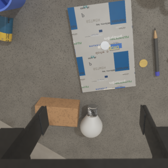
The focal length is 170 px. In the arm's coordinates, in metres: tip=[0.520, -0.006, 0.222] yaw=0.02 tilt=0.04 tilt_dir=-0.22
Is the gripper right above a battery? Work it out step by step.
Battery: at (5, 28)
Going straight down, the gripper lands at: (96, 51)
Error right in the picture ≈ -0.190 m
Error up in the picture ≈ 0.056 m
Picture right, in the arm's axes = (cos(yaw), sin(yaw)) = (cos(0.02), sin(0.02)) = (1.000, 0.020)
Picture up, in the arm's axes = (-sin(yaw), cos(yaw)) = (-0.020, 1.000)
Move = error right × picture right + error up × picture up = -0.190 × (1.000, 0.020) + 0.056 × (-0.020, 1.000) = (-0.191, 0.052) m
Target = tip + move = (0.520, -0.006) + (-0.191, 0.052) = (0.329, 0.046) m
Distance to move = √((-0.191)² + 0.052²) = 0.198 m
Lined up (within 0.02 m)? 0.198 ≥ 0.02, so no
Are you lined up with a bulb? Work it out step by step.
Bulb: at (91, 122)
Going straight down, the gripper lands at: (96, 51)
Error right in the picture ≈ -0.017 m
Error up in the picture ≈ -0.168 m
Picture right, in the arm's axes = (cos(yaw), sin(yaw)) = (cos(0.02), sin(0.02)) = (1.000, 0.020)
Picture up, in the arm's axes = (-sin(yaw), cos(yaw)) = (-0.020, 1.000)
Move = error right × picture right + error up × picture up = -0.017 × (1.000, 0.020) + (-0.168) × (-0.020, 1.000) = (-0.014, -0.168) m
Target = tip + move = (0.520, -0.006) + (-0.014, -0.168) = (0.506, -0.174) m
Distance to move = √((-0.014)² + (-0.168)²) = 0.169 m
Lined up (within 0.02 m)? 0.169 ≥ 0.02, so no
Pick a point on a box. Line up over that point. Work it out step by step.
Box: at (60, 111)
Going straight down, the gripper lands at: (96, 51)
Error right in the picture ≈ -0.090 m
Error up in the picture ≈ -0.132 m
Picture right, in the arm's axes = (cos(yaw), sin(yaw)) = (cos(0.02), sin(0.02)) = (1.000, 0.020)
Picture up, in the arm's axes = (-sin(yaw), cos(yaw)) = (-0.020, 1.000)
Move = error right × picture right + error up × picture up = -0.090 × (1.000, 0.020) + (-0.132) × (-0.020, 1.000) = (-0.087, -0.134) m
Target = tip + move = (0.520, -0.006) + (-0.087, -0.134) = (0.433, -0.140) m
Distance to move = √((-0.087)² + (-0.134)²) = 0.160 m
Lined up to begin with (within 0.02 m)? 0.160 ≥ 0.02, so no
